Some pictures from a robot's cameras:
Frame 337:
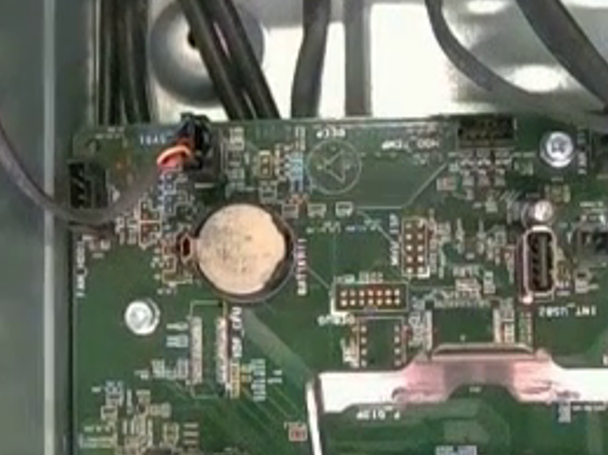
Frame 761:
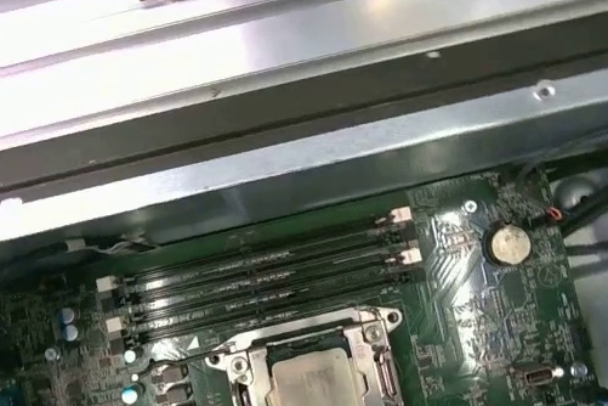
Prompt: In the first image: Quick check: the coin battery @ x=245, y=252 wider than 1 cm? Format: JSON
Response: {"estimate": true}

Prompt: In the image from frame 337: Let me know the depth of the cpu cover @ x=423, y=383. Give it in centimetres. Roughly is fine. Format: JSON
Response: {"estimate_cm": 20}

